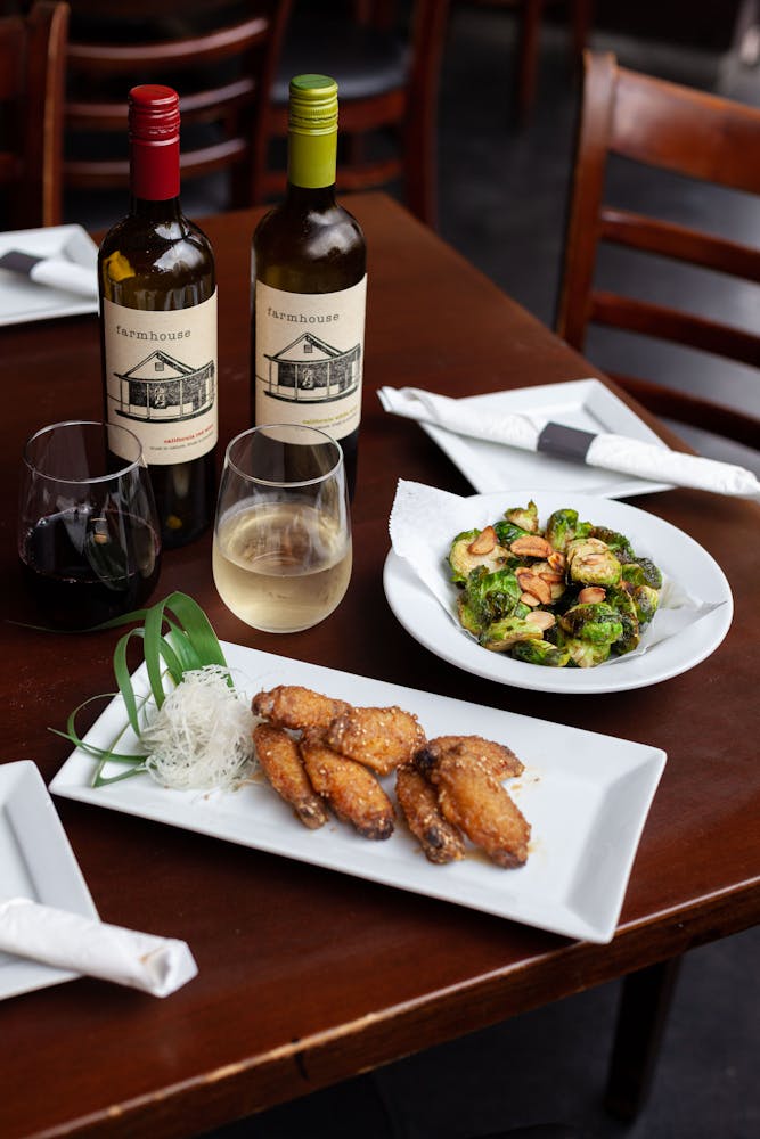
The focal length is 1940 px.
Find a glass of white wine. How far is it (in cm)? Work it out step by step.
Position in the image: (282, 529)
Edge pixels: (279, 631), (284, 424)
Apparent size = √((284 − 279)² + (631 − 424)²) = 207 px
True size ≈ 12.3 cm
Distance from the camera = focal length × true size / apparent size = 1940 × 12.3 / 207 = 115.3 cm
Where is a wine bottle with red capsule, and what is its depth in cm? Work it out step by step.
Position in the image: (163, 324)
Edge pixels: (146, 84), (177, 546)
Apparent size = √((177 − 146)² + (546 − 84)²) = 463 px
True size ≈ 27.4 cm
Distance from the camera = focal length × true size / apparent size = 1940 × 27.4 / 463 = 114.8 cm
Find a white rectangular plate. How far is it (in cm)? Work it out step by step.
Position in the image: (552, 800)
Edge pixels: (73, 754), (638, 836)
Apparent size = √((638 − 73)² + (836 − 754)²) = 571 px
True size ≈ 30.6 cm
Distance from the camera = focal length × true size / apparent size = 1940 × 30.6 / 571 = 104.0 cm
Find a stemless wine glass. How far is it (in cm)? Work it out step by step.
Position in the image: (87, 523)
Edge pixels: (80, 420), (91, 625)
Apparent size = √((91 − 80)² + (625 − 420)²) = 205 px
True size ≈ 12.1 cm
Distance from the camera = focal length × true size / apparent size = 1940 × 12.1 / 205 = 114.5 cm
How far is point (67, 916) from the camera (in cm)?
96.0
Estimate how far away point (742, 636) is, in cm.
120.9
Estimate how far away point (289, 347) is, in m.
1.180
